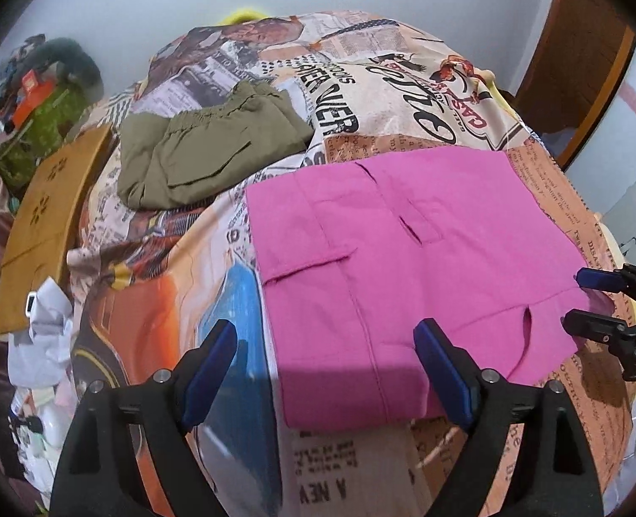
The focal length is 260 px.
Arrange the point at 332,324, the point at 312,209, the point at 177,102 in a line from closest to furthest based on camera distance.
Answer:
the point at 332,324 → the point at 312,209 → the point at 177,102

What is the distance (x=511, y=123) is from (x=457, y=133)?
0.12 m

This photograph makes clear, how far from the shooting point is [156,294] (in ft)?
0.73

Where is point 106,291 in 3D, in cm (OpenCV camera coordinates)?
(-22.4, 3.6, 20.5)

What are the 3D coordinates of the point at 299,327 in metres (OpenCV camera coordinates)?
(-0.009, 0.032, 0.119)

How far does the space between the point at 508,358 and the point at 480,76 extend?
530 millimetres

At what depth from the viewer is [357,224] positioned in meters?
0.15

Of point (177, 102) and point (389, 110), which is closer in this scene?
point (389, 110)

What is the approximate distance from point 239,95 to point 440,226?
0.34 m

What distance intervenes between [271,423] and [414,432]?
7.0 centimetres

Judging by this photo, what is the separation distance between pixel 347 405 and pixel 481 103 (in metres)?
0.47

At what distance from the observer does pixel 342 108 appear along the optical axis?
27.6cm

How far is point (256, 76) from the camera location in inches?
16.99

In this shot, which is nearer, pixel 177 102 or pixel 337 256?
pixel 337 256

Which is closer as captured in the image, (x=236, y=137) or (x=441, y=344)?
(x=441, y=344)

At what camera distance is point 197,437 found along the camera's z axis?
0.363 ft

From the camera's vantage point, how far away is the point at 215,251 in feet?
0.74

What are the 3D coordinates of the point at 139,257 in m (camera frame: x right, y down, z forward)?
(-0.197, -0.001, 0.237)

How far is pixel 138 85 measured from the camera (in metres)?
0.56

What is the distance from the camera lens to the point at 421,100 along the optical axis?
11.25 inches

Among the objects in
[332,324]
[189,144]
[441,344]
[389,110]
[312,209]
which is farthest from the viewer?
[189,144]

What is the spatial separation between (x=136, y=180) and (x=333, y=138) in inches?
9.90

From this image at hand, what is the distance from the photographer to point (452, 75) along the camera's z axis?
0.35 meters
